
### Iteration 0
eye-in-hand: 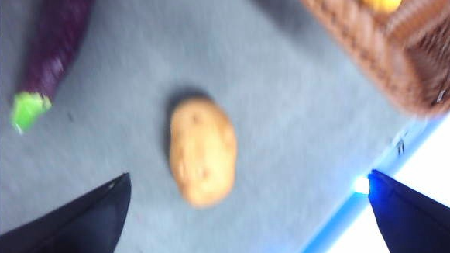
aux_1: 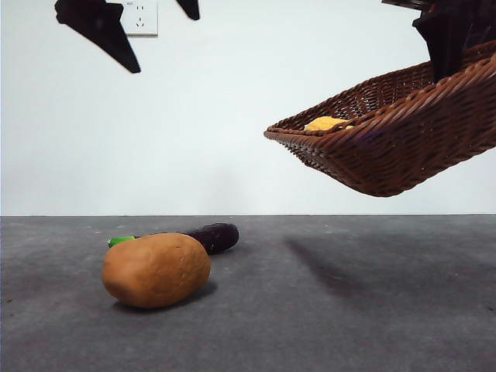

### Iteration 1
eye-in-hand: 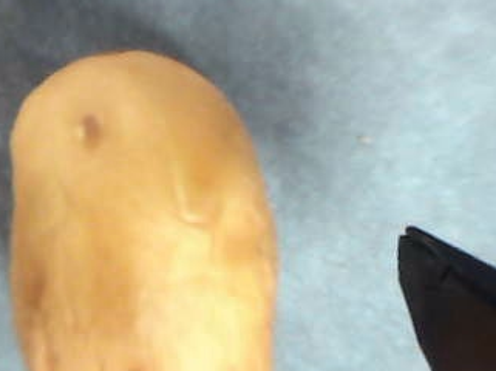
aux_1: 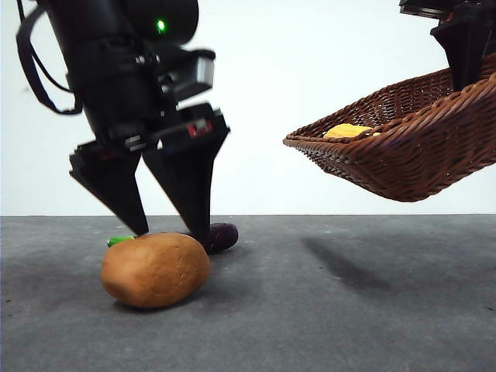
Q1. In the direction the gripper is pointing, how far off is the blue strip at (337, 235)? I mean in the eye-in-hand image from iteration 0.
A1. Close to 7.8 inches.

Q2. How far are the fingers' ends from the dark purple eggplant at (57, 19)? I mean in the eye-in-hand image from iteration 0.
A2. About 9.4 inches from the dark purple eggplant at (57, 19).

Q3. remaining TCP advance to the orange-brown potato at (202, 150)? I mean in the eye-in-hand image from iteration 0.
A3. About 5.7 inches.

